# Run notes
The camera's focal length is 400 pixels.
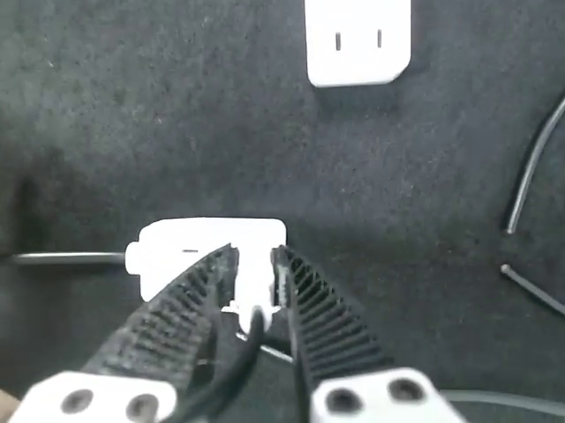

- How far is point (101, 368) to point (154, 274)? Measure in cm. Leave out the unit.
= 5.8
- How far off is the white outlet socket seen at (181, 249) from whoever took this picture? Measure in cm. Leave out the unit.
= 13.8
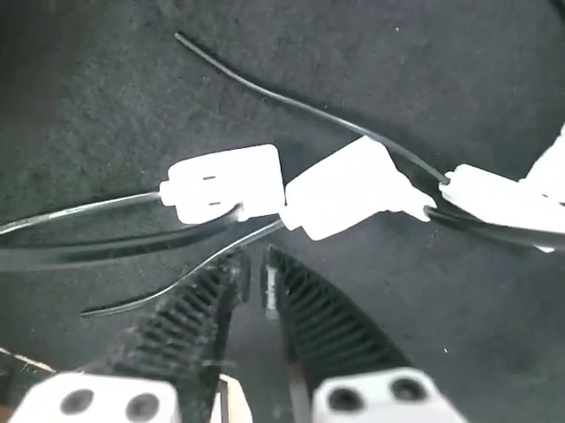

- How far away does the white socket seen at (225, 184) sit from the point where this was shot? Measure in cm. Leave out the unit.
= 17.7
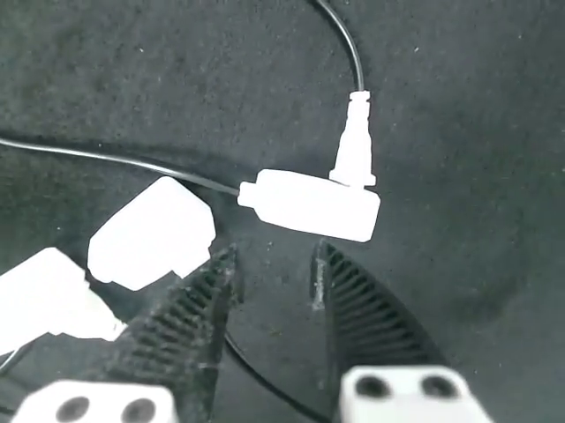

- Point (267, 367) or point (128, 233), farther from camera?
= point (267, 367)
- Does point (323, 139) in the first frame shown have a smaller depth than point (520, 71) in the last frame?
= yes
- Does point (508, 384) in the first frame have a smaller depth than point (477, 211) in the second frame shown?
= yes
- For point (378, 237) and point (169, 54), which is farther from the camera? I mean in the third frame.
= point (378, 237)
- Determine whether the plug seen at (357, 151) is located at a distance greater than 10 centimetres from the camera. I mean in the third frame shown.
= yes
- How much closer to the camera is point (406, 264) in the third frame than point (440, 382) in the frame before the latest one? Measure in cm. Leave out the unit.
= 4.3
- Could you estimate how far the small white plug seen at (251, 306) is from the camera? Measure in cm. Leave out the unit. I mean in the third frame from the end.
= 12.4
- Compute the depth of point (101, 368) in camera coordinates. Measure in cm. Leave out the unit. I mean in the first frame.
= 8.1
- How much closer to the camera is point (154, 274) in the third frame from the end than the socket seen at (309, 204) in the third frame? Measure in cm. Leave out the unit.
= 2.6
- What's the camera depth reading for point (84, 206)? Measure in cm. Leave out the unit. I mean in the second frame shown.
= 19.8
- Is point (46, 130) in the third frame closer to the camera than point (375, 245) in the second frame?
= yes
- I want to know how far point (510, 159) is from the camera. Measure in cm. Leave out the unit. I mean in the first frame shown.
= 13.3
